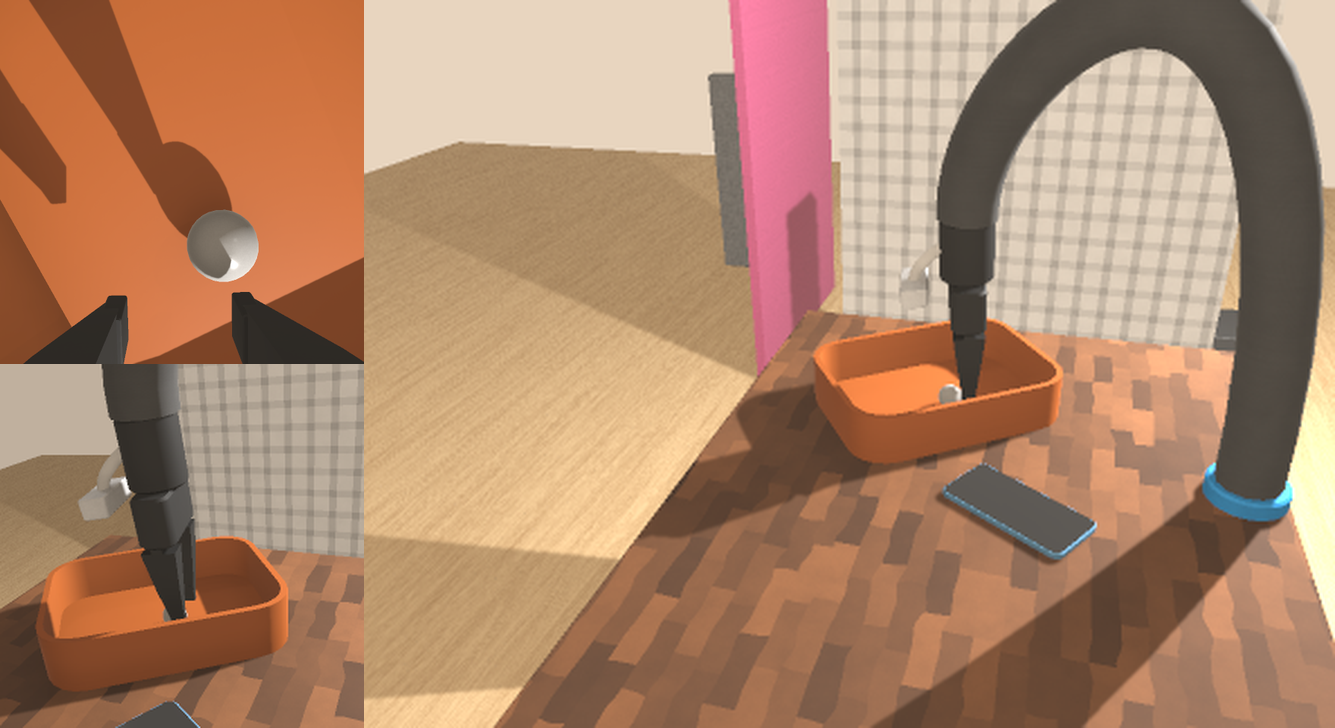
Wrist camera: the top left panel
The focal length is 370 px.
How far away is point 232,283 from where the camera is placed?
0.181 m

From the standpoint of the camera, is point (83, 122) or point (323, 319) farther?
point (323, 319)

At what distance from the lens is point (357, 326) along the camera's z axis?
190 mm

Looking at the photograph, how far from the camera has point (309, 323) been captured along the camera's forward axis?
188mm

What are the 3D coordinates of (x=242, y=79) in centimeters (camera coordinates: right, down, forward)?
(2.8, -4.7, 16.9)

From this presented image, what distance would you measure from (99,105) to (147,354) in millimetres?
123

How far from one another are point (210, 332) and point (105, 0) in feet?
0.535

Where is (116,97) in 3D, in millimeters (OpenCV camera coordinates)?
(-30, -38, 164)

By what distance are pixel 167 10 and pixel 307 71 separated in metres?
0.070

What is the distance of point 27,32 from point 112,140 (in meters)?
0.059

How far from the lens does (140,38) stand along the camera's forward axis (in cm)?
16.2

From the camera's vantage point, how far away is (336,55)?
0.562 feet

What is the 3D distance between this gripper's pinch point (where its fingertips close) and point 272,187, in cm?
7.5

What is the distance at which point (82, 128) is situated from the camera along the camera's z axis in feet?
0.539

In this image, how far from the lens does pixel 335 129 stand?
0.577 ft

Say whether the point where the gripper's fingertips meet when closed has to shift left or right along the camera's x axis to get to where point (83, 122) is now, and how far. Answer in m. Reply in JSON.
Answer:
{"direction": "left", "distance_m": 0.044}

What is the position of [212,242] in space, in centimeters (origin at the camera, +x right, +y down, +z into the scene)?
(1.2, 2.4, 14.7)

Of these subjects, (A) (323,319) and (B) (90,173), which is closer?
(B) (90,173)

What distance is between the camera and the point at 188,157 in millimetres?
171

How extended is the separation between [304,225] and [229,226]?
51mm

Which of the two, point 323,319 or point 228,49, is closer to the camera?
point 228,49

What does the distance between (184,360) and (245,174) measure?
0.321ft

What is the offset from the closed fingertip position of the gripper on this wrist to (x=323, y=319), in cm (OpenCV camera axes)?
(7.3, 1.8, 4.8)

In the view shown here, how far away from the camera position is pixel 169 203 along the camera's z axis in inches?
6.80
